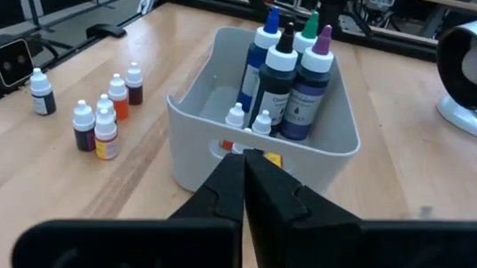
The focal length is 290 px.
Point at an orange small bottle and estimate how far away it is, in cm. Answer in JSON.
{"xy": [117, 91], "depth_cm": 28.7}
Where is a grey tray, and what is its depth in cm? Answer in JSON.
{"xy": [316, 156], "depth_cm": 17.9}
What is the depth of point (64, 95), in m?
0.33
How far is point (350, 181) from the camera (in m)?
0.28
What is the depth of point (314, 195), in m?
0.07
